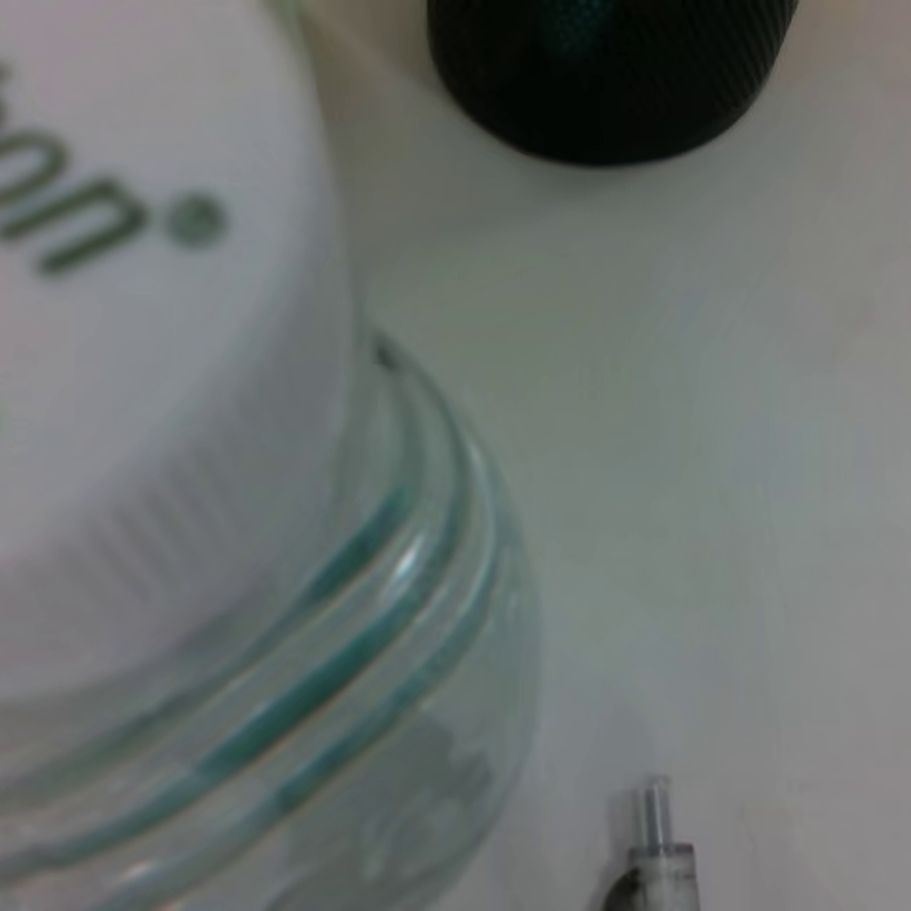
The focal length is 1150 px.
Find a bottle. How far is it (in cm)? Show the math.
Pixel: (596, 84)
Endpoints: (446, 83), (762, 83)
Size in pixels = 762 - 446 = 316 px
Real size ≈ 6.7 cm
Distance from the camera = focal length * real size / size in pixels = 1150 * 6.7 / 316 = 24.4 cm
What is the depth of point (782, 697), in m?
0.21
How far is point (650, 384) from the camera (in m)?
0.23
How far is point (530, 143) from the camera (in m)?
0.25
